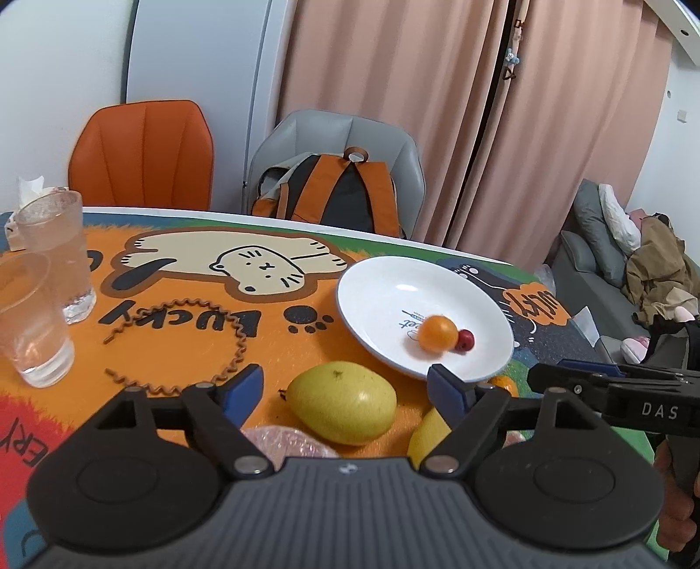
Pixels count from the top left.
- After spinning the image a full circle, would the small red fruit at (465,338) lie right or left of centre?
= right
- Seen from the camera, is the motion left or right when the hand shifts sideways from where the large yellow fruit at (344,402) is to where the small red fruit at (465,338) is?
= right
- Suppose someone insists the large yellow fruit at (344,402) is not farther from the camera than the small red fruit at (465,338). Are they right or wrong?
= right
